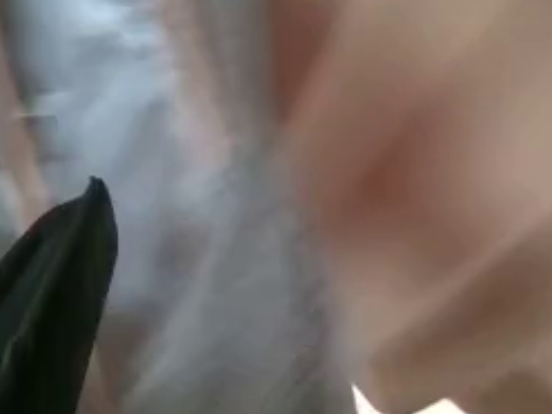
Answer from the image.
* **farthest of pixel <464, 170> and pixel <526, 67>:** Pixel <464, 170>
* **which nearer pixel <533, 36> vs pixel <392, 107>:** Pixel <533, 36>
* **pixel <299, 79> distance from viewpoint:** 558 millimeters
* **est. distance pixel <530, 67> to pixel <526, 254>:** 256 millimeters
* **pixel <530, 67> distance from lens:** 500 millimeters
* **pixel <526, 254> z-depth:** 698 millimeters
